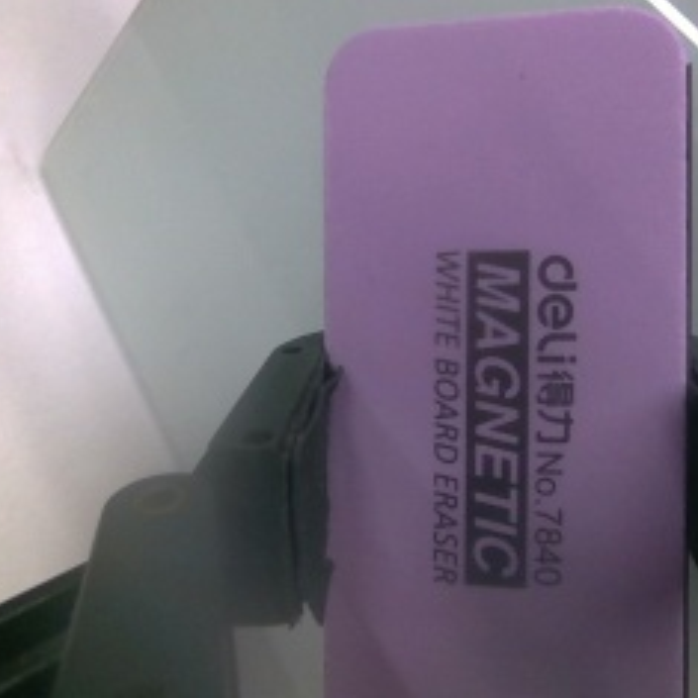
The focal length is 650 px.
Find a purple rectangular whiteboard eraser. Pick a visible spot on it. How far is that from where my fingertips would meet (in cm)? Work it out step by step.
Where the fingertips would meet: at (489, 378), depth ~ 11.2 cm
Purple rectangular whiteboard eraser: at (506, 123), depth ~ 8.5 cm
Ahead = object depth - fingertip depth = 8.5 - 11.2 = -2.7 cm
Right of the fingertips ~ 0.0 cm
Down from the fingertips ~ -3.5 cm
Distance = sqrt(ahead**2 + right**2 + down**2) = sqrt((-2.7)**2 + 0.0**2 + (-3.5)**2) = 4.4 cm
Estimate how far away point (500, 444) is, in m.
0.09
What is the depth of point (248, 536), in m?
0.07
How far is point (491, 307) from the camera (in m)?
0.09
